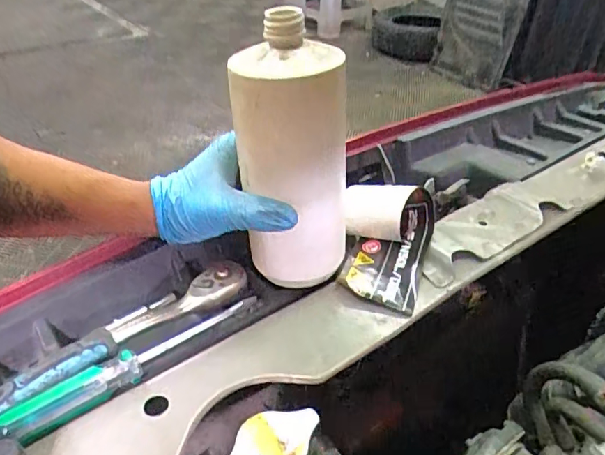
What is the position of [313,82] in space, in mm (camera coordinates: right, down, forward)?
(7, -91, 331)

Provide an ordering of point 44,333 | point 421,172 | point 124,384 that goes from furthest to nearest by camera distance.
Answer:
point 421,172
point 44,333
point 124,384

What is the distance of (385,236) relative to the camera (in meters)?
0.469

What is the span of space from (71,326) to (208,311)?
0.347 ft

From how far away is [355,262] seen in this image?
0.462 meters

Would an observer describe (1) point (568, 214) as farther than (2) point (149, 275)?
Yes

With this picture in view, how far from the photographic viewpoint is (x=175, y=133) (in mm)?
2282

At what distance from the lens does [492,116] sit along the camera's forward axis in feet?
2.304

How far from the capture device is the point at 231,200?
1.272 feet

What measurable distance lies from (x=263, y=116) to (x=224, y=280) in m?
0.136

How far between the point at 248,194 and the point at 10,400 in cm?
20.6

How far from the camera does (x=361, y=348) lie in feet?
1.207

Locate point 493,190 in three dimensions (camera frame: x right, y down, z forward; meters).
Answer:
(0.197, -0.038, 0.547)

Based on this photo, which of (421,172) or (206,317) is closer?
(206,317)

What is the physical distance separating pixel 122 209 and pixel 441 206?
0.317 m

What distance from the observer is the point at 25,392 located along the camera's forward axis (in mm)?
327

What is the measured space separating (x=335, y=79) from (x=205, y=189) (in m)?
0.131

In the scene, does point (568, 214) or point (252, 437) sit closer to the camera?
point (252, 437)

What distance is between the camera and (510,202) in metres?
0.538

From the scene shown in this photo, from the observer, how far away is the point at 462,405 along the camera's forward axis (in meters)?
0.589

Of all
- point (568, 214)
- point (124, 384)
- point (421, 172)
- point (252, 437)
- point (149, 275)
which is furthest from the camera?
point (421, 172)

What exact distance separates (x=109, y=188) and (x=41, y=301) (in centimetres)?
10.0

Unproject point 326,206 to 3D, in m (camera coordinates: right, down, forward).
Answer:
(0.017, -0.015, 0.372)
